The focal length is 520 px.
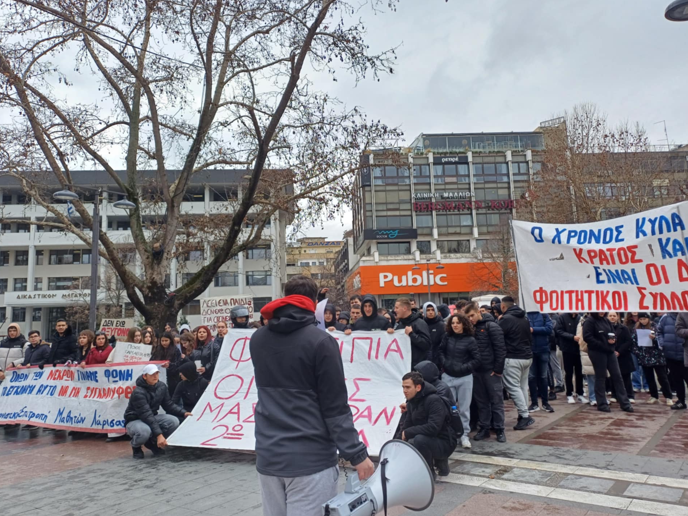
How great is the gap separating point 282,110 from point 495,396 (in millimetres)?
6297

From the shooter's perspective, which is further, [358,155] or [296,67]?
[358,155]

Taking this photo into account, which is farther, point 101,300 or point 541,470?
point 101,300

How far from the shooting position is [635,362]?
9679mm

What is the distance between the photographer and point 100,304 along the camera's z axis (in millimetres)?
43090

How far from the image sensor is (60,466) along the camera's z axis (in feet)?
21.9

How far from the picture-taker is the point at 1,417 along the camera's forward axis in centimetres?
963

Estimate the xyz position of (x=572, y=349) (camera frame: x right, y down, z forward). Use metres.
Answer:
(4.09, 1.63, 9.42)

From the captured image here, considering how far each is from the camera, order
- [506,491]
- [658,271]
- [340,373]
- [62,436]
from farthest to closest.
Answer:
1. [62,436]
2. [658,271]
3. [506,491]
4. [340,373]

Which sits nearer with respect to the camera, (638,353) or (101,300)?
(638,353)

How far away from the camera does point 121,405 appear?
8325 millimetres

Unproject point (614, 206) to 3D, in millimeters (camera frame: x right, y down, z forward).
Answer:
(11046, -2106, 21499)

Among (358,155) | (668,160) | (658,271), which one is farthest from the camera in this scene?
(668,160)

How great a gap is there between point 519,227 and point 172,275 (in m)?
43.7

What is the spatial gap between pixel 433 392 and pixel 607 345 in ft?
14.5

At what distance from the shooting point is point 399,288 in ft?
178

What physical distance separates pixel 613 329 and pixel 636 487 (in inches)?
183

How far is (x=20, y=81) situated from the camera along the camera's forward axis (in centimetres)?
1024

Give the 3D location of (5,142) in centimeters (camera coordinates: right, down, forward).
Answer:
(-769, -263, 1181)

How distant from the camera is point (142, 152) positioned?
14314mm

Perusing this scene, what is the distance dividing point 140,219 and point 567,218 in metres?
17.3

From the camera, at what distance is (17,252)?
4995 cm

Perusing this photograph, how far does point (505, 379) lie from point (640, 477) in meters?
2.72
